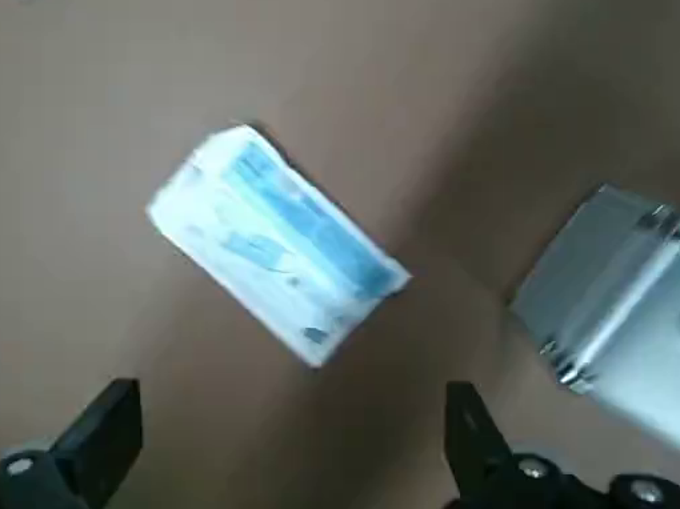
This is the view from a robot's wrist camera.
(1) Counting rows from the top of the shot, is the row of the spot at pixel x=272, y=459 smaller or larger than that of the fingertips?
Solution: larger
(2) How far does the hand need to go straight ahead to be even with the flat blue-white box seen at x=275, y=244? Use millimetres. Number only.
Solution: 360
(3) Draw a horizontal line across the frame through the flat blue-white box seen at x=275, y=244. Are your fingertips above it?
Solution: no
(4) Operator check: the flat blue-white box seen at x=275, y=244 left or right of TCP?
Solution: left
